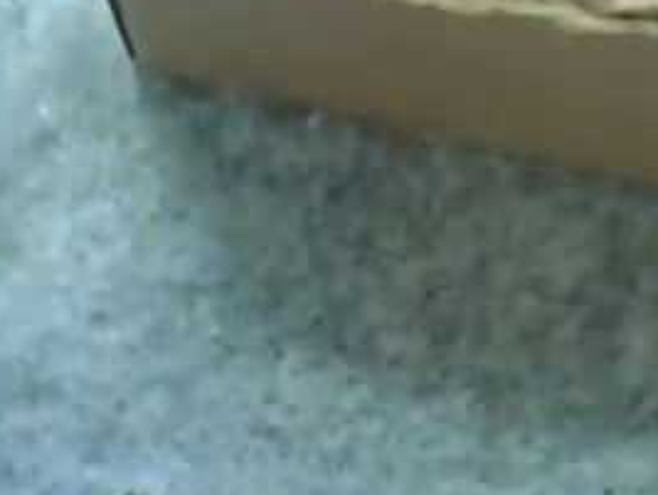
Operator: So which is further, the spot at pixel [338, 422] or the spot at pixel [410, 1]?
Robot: the spot at pixel [338, 422]
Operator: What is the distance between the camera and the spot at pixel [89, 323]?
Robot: 5.4in
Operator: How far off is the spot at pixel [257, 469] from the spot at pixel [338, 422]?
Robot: 0.5in
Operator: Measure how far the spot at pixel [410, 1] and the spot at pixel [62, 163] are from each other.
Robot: 2.4in
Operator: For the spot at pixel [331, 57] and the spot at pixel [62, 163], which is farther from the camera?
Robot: the spot at pixel [62, 163]
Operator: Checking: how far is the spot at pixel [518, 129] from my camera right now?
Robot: 5.2in
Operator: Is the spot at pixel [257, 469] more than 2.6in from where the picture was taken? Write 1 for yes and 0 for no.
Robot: 1
